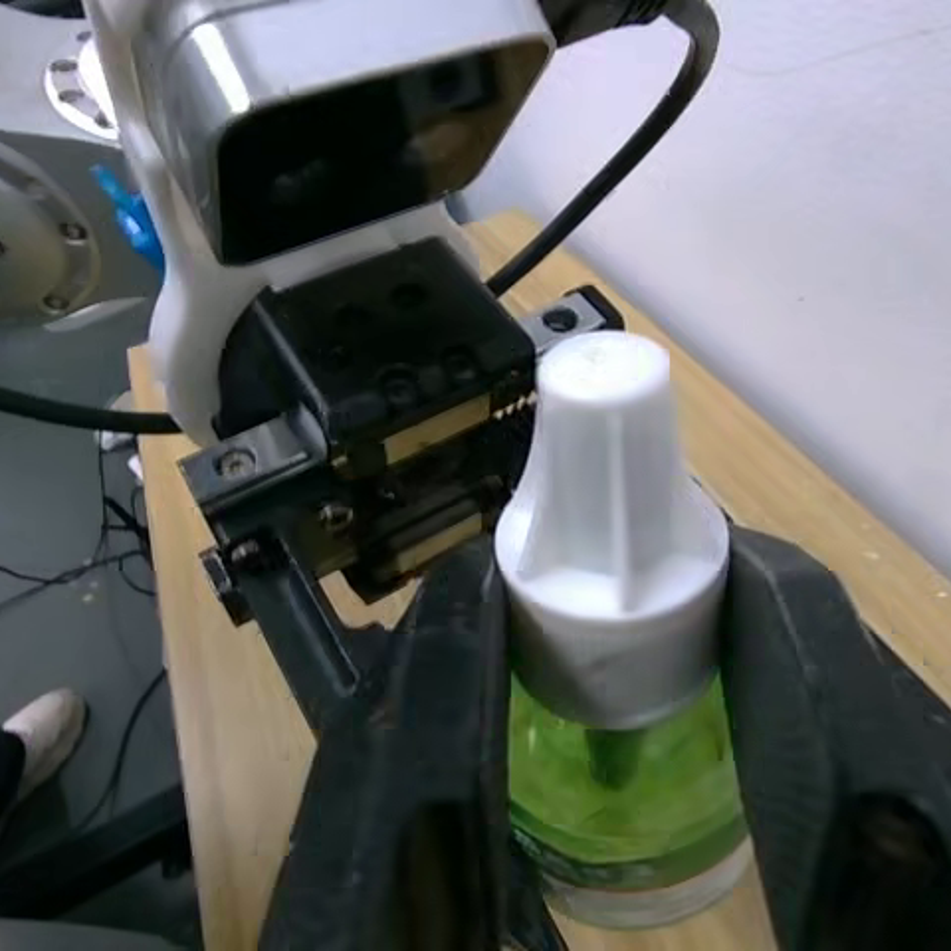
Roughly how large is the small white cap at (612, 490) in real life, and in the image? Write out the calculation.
Real size ≈ 4.4 cm
Opposite edges: (612, 331), (612, 728)
Apparent size = 728 - 331 = 397 px
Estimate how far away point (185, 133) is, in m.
0.08
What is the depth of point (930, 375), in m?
0.30
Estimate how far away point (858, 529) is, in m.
0.33
